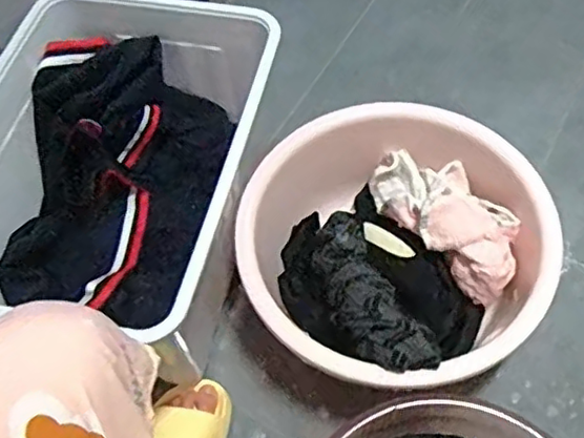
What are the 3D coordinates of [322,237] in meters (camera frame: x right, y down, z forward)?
(0.041, 0.025, 0.865)

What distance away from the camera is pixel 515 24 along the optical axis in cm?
114.5

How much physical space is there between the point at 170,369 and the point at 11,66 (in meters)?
0.410

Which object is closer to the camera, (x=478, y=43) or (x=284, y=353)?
(x=284, y=353)

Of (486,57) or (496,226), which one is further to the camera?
(486,57)

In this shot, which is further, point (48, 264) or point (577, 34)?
point (577, 34)

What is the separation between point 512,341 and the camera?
0.713 meters

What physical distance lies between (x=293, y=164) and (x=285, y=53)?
33.7 centimetres

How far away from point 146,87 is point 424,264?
43.2 cm

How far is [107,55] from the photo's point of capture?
0.842m

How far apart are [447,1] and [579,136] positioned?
35.7 cm

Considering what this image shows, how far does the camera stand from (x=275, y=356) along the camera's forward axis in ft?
2.817

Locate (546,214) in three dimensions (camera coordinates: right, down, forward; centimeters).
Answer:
(29.9, -0.5, 76.3)

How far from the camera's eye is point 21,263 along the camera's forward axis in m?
0.801

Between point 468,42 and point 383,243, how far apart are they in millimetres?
480

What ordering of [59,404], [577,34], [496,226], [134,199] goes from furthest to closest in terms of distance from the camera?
[577,34]
[134,199]
[496,226]
[59,404]

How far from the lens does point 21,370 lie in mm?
398

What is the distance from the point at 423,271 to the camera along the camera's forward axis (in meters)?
0.822

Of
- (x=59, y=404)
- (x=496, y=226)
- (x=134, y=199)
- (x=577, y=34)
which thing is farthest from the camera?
(x=577, y=34)

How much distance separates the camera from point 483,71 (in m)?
1.104

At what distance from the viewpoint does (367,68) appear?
3.659 feet

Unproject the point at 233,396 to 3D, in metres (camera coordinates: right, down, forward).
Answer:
(-0.075, 0.230, 0.852)

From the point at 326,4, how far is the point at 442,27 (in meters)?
0.215
